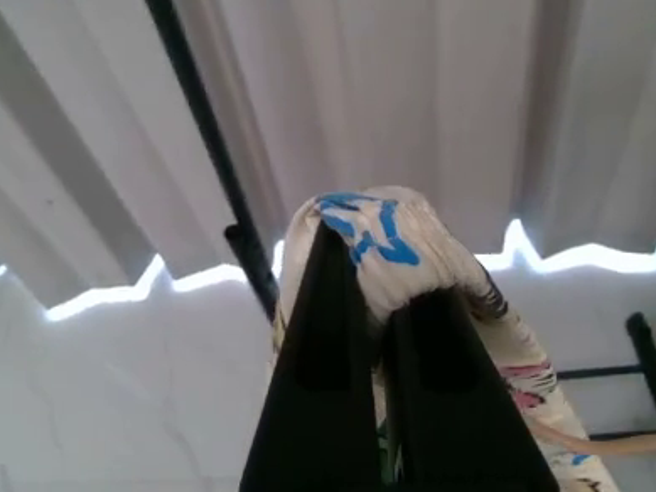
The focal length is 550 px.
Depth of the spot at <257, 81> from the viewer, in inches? 39.0 inches.
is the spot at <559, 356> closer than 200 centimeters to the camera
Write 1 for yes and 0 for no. 1
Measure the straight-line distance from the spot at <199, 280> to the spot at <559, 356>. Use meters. 0.918 meters.
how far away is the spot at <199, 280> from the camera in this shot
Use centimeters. 149.0 centimeters.
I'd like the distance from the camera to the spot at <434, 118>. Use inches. 40.2 inches.
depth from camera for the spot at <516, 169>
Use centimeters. 112.0 centimeters.
